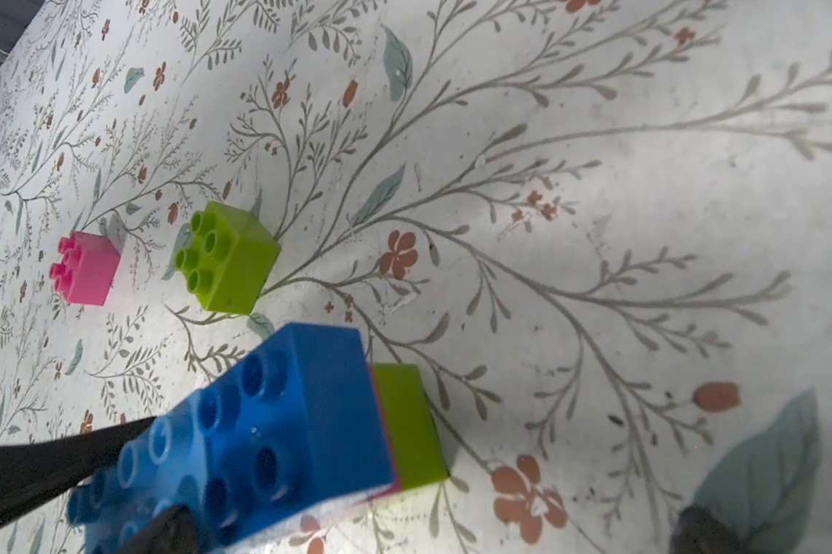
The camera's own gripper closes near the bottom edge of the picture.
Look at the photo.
the small blue brick at column 273, row 442 less than 8 centimetres from the end effector fingertips Yep.
